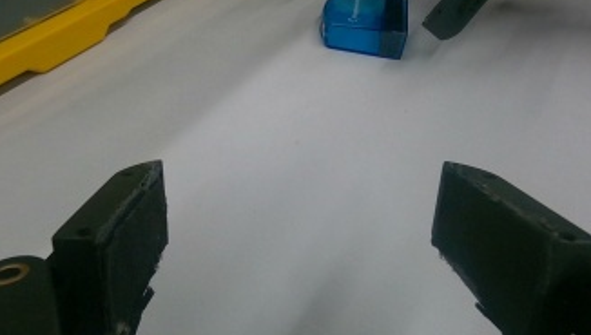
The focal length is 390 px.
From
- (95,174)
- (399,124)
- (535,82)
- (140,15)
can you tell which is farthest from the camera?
(140,15)

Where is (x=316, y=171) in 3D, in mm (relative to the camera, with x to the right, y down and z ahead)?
(11, 2, 219)

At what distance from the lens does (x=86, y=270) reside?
2.54 inches

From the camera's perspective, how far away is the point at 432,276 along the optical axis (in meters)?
0.19

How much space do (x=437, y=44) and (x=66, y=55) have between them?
266 mm

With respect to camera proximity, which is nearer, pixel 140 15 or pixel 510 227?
pixel 510 227

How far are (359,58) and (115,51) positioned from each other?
17.5 cm

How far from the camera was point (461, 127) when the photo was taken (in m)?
0.25

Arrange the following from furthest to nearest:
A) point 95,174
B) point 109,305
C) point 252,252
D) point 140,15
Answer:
1. point 140,15
2. point 95,174
3. point 252,252
4. point 109,305

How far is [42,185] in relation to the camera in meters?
0.20

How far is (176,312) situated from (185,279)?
0.01 metres

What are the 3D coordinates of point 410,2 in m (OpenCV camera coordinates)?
(0.095, -0.137, 0.331)

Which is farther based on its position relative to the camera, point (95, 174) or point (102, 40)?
point (102, 40)

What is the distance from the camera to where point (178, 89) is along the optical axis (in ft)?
0.83

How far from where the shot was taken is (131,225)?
75 millimetres

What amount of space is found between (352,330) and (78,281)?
0.13 m

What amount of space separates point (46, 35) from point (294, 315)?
232 mm

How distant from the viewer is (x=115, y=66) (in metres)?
0.26

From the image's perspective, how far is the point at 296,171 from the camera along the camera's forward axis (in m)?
0.22

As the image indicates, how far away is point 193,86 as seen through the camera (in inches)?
10.01

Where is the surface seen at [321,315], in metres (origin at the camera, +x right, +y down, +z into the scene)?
(0.011, 0.064, 0.172)

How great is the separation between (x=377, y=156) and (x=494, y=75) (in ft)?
0.39

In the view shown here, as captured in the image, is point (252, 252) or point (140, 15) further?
point (140, 15)
